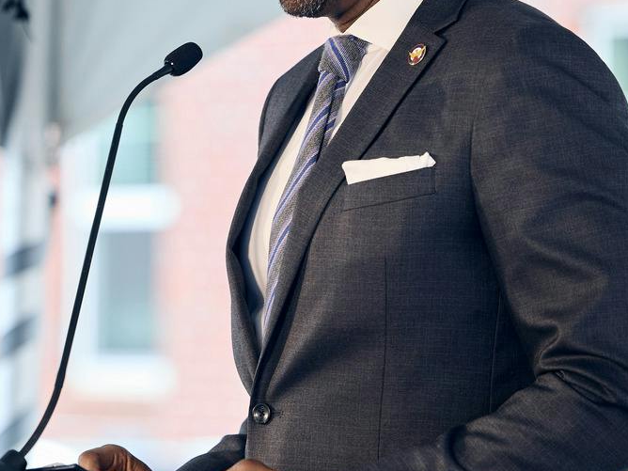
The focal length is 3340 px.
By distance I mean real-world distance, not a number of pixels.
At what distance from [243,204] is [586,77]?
619 millimetres

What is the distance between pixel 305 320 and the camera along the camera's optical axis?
3.27 m

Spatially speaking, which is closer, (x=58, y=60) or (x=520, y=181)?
(x=520, y=181)

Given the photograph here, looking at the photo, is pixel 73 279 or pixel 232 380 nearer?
pixel 73 279

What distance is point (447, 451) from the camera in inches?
115

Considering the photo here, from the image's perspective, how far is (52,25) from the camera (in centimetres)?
768

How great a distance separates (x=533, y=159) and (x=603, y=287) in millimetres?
172

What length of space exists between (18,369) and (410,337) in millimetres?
4420

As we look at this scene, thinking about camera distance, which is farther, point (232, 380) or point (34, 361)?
point (232, 380)

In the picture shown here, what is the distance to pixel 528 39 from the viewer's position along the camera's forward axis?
3.21 m

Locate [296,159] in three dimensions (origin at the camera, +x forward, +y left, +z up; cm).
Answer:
(353, 2, 8)

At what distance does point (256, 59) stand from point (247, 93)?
6.7 inches

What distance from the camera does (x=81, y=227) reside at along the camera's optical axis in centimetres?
1154

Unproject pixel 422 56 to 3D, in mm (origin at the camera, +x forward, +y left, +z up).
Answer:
(3340, -109, 179)

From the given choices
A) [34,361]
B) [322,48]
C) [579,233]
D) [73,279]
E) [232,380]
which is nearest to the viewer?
[579,233]

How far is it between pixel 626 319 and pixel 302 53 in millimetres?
10812

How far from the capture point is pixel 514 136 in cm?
307

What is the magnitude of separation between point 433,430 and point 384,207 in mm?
218

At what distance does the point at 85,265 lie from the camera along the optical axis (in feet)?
9.90

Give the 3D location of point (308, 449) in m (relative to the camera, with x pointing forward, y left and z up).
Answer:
(3.26, 0.01, -0.21)

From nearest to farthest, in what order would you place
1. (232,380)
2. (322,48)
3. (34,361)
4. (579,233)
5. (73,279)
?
(579,233)
(322,48)
(34,361)
(73,279)
(232,380)

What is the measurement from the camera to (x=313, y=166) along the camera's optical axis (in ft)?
11.1

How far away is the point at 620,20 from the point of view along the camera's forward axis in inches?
519
